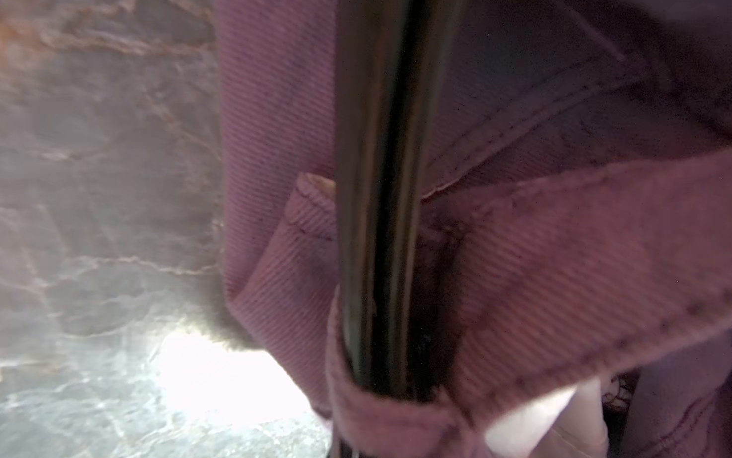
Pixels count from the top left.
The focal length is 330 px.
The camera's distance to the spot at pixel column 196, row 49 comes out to 83 millimetres.
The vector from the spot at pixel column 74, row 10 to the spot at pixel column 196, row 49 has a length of 22 millimetres.
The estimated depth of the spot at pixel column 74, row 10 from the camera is 76 millimetres.
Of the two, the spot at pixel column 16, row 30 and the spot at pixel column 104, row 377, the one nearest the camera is the spot at pixel column 16, row 30.
